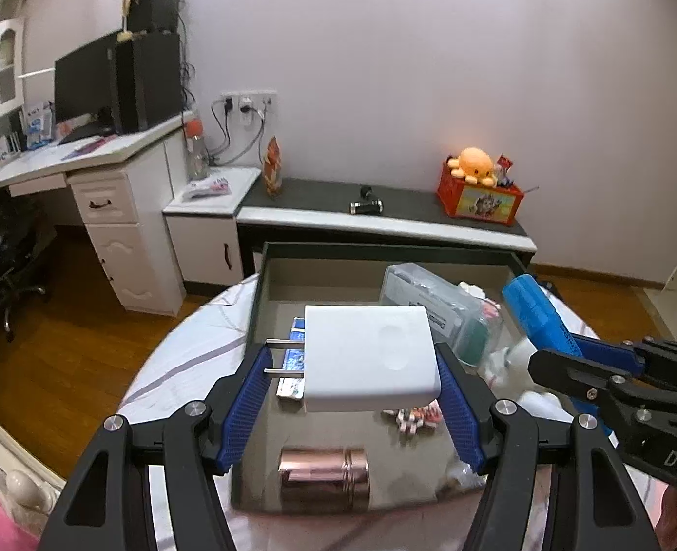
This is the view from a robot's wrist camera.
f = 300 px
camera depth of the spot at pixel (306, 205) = 109.7 cm
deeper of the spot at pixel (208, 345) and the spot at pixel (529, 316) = the spot at pixel (208, 345)
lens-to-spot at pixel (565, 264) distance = 154.7 cm
